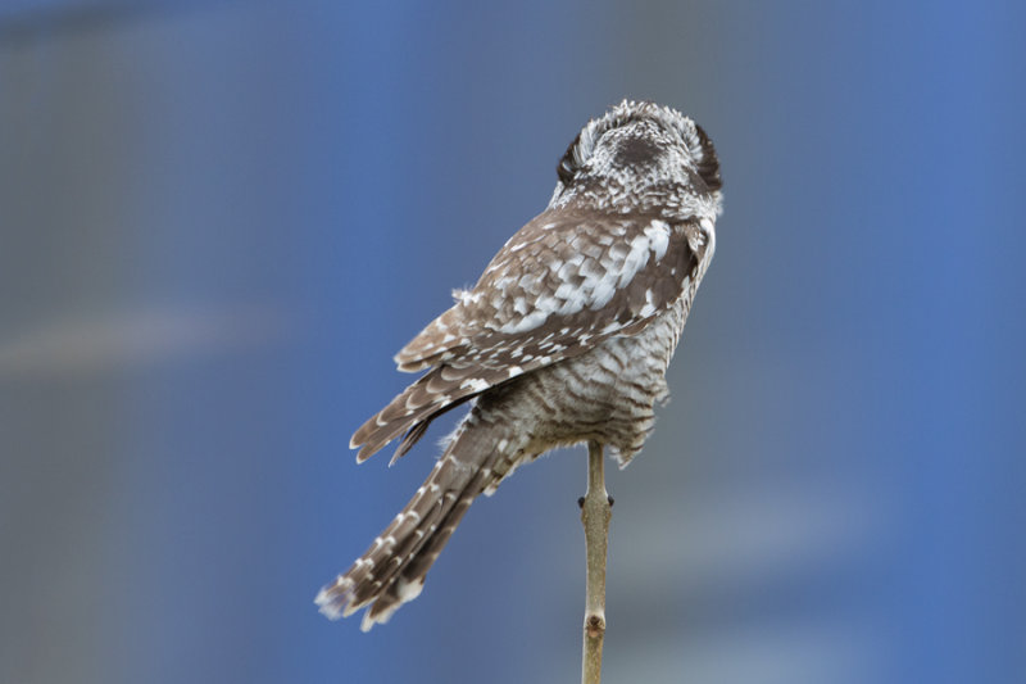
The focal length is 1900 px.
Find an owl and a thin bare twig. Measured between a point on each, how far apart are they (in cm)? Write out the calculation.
Owl: at (548, 339), depth ~ 111.0 cm
Thin bare twig: at (597, 562), depth ~ 110.6 cm
Offset across the image ~ 13.3 cm
Depth offset = 111.0 - 110.6 = 0.4 cm
Distance = sqrt(offset across the image**2 + depth offset**2) = sqrt(13.3**2 + 0.4**2) = 13.3 cm
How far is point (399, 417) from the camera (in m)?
1.064
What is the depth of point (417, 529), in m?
1.066
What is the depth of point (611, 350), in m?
1.140
